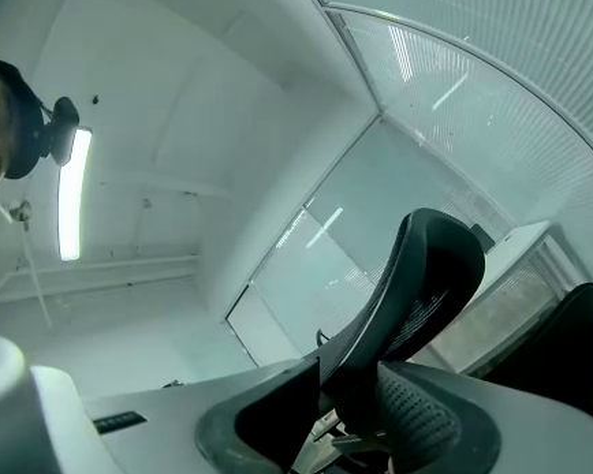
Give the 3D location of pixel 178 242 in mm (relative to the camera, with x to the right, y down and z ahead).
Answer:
(-1980, 65, 3388)

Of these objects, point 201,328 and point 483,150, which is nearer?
point 483,150

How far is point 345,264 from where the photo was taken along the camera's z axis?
202.1 cm

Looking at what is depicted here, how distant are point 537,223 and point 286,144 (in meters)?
2.627

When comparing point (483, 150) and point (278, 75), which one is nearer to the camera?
point (483, 150)

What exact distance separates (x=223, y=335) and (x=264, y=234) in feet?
5.971

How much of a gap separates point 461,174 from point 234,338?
3.690m

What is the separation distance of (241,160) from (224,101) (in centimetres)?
84.3

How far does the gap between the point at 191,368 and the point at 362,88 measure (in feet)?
12.858

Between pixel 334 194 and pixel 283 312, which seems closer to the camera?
pixel 334 194

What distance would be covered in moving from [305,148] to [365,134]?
2.370 feet

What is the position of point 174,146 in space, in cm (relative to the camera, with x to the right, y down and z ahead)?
(-154.9, -111.6, 243.4)

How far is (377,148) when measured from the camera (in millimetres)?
1857

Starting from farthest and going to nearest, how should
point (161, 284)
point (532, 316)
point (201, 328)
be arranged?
point (161, 284) → point (201, 328) → point (532, 316)

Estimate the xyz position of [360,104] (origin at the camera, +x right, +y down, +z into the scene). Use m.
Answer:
(0.614, -1.441, 1.965)

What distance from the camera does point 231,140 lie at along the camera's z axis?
279.1cm

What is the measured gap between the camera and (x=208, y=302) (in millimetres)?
3533

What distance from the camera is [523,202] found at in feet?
2.628

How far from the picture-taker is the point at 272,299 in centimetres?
261.1

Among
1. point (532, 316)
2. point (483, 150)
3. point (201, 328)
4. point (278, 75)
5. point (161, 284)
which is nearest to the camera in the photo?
point (483, 150)

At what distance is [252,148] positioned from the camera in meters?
2.886

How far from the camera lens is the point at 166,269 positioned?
3.431 m

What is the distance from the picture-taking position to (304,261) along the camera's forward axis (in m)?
2.325
